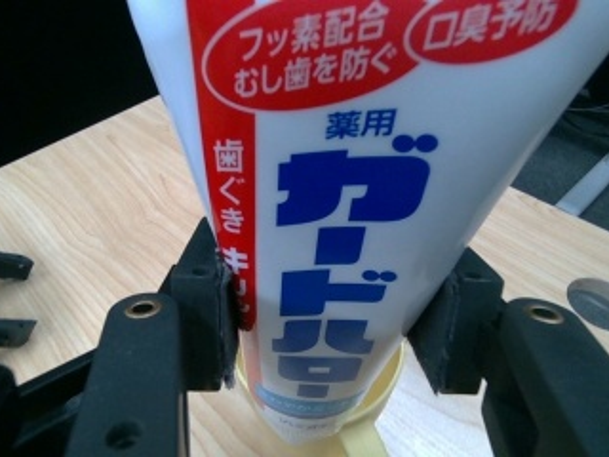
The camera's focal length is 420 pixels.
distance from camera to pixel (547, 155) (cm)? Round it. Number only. 160
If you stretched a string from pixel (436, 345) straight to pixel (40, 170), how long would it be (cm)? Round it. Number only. 51
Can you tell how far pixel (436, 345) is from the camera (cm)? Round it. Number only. 8
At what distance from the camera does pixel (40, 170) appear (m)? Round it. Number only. 0.46
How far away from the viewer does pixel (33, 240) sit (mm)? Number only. 385
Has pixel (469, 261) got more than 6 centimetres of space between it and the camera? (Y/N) Y.
